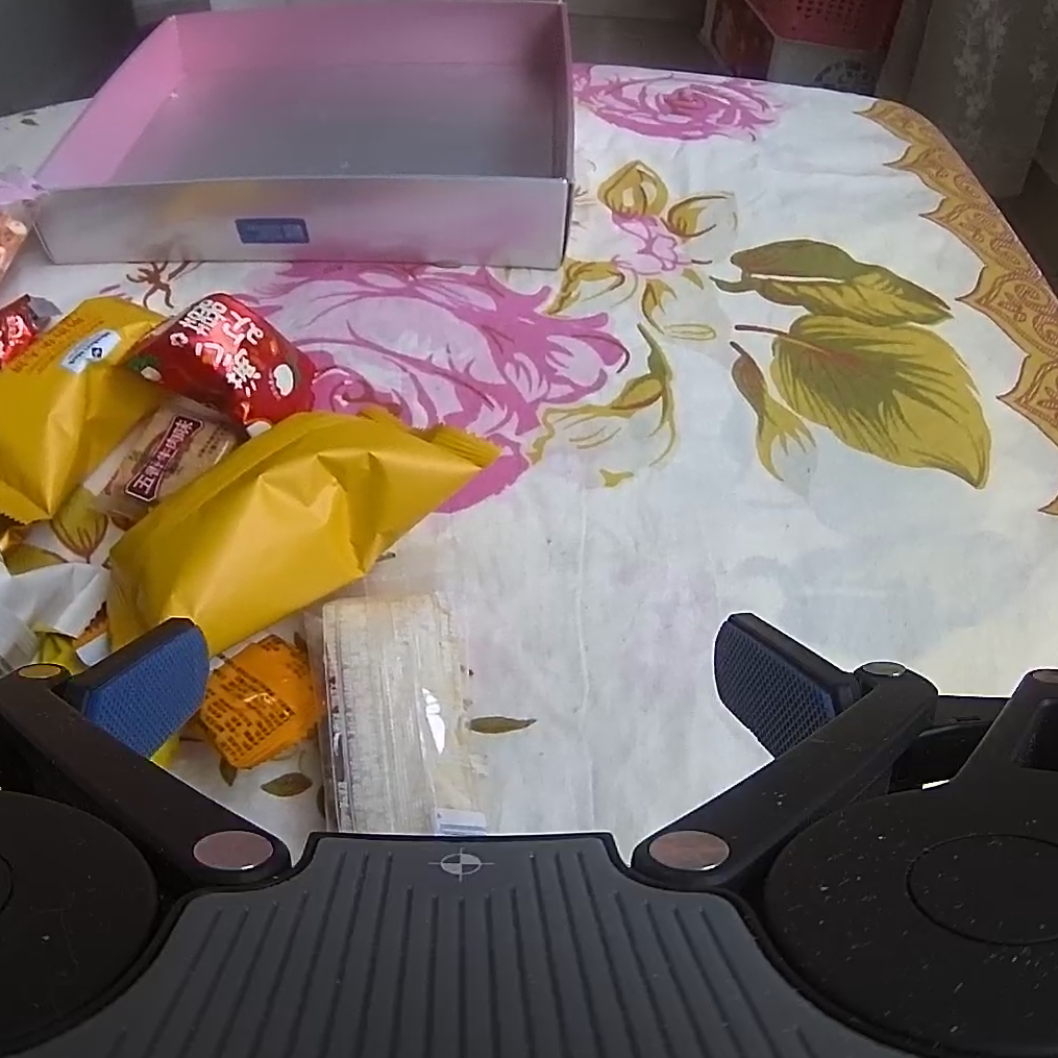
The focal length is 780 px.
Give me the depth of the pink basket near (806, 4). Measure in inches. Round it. 32 inches from the camera.
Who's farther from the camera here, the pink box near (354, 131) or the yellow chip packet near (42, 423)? I'd go with the pink box.
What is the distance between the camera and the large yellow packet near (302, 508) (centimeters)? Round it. Its depth is about 21 centimeters.
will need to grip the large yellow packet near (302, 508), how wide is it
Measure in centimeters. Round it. It's about 5 centimeters across.
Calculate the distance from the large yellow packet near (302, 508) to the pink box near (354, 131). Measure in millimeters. approx 268 millimeters
